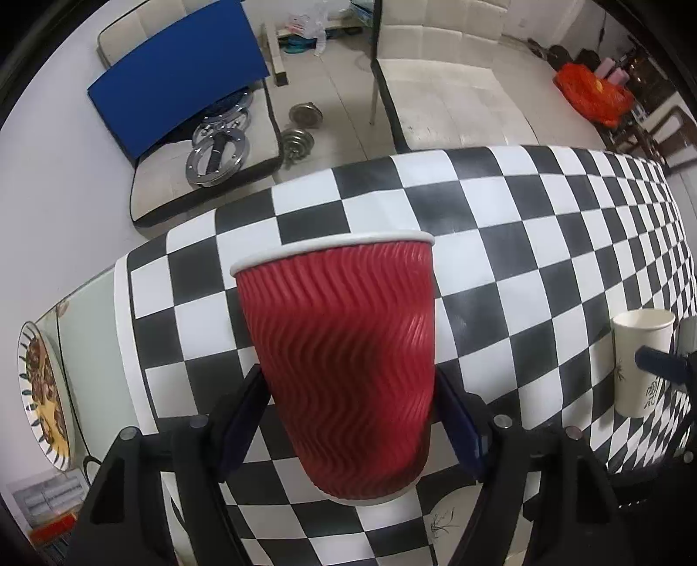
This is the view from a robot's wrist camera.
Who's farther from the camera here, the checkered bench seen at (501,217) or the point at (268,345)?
The checkered bench seen at (501,217), I'd say.
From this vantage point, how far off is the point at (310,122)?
Depth: 93.5 cm.
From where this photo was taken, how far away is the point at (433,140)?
That's 50.2 cm.
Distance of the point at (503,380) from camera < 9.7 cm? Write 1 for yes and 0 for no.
0
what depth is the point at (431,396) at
Looks like 9.9 cm.
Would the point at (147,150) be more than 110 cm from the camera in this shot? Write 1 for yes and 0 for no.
0
